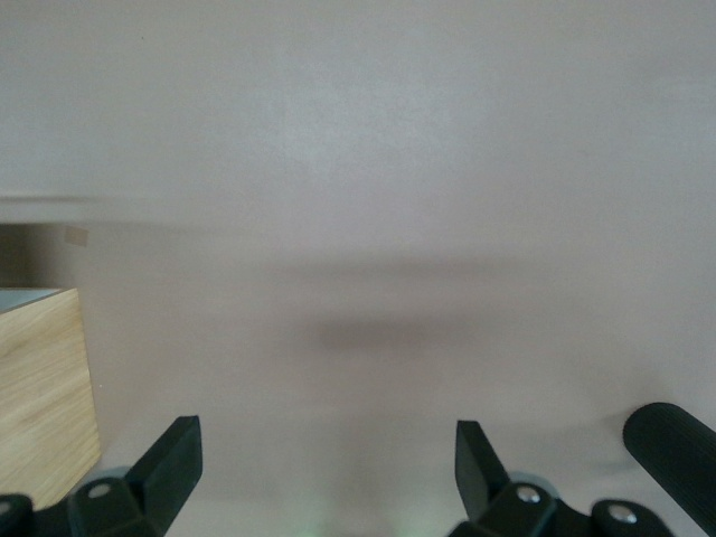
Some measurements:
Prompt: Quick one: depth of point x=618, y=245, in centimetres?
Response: 54.9 cm

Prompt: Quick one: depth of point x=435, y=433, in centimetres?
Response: 60.9 cm

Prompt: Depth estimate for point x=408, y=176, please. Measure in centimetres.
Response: 53.6 cm

